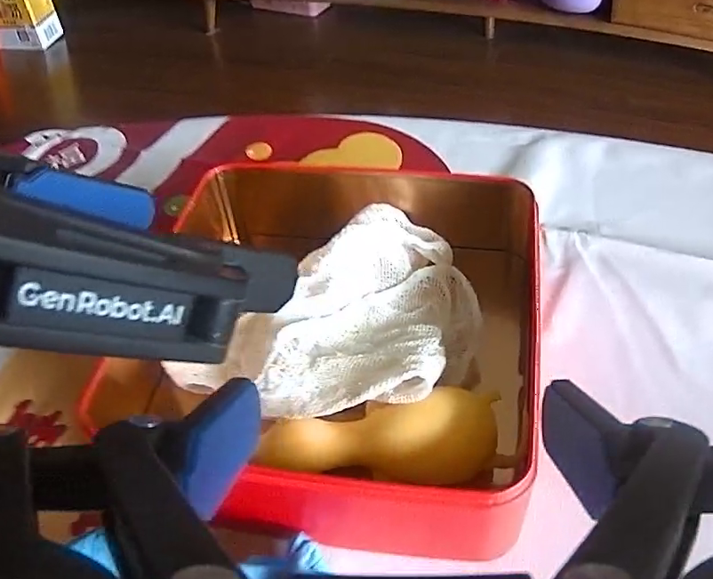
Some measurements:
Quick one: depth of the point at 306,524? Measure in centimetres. Approximately 25.4 centimetres
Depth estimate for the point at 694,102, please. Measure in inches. Approximately 53.8 inches
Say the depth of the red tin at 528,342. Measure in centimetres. Approximately 27.9 centimetres
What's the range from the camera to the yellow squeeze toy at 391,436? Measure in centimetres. Approximately 26.0 centimetres
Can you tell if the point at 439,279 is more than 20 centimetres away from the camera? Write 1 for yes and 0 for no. 1
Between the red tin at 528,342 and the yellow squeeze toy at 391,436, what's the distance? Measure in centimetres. Approximately 7.2 centimetres
